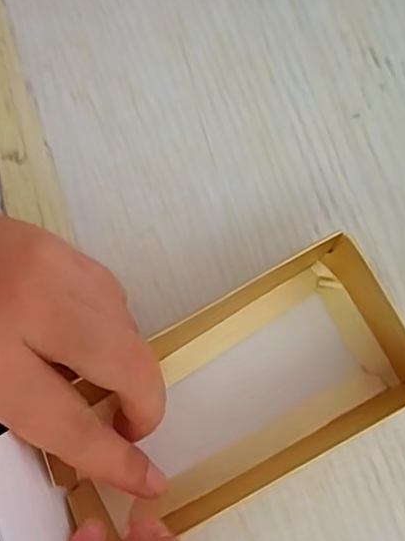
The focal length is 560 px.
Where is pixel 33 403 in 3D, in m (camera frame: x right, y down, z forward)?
(-0.048, 0.037, 0.158)

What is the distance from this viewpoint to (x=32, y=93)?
220 mm

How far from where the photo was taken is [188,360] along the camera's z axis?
208 millimetres

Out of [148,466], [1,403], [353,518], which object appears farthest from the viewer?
[353,518]

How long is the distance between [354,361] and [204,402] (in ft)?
0.184

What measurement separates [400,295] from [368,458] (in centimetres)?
6.0

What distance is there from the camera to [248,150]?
223 mm

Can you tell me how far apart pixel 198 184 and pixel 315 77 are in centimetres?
6.8

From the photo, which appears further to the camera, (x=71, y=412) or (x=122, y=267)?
(x=122, y=267)

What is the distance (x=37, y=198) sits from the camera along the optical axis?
21.4 centimetres

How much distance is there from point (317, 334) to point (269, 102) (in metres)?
0.093

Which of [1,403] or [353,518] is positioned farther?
[353,518]

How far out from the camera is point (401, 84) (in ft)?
0.774

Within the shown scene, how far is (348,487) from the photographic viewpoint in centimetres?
20.9

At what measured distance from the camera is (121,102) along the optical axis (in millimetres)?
220

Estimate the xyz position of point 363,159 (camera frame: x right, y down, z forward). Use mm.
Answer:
(64, -45, 228)

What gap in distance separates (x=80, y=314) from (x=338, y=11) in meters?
0.171

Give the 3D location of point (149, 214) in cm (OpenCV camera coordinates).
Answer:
(-2.1, -2.2, 21.6)

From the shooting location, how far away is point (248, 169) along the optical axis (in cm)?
22.1

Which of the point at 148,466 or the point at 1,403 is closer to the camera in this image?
the point at 1,403

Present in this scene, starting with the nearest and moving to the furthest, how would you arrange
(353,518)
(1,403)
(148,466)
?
(1,403), (148,466), (353,518)

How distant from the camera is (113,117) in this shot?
219 mm
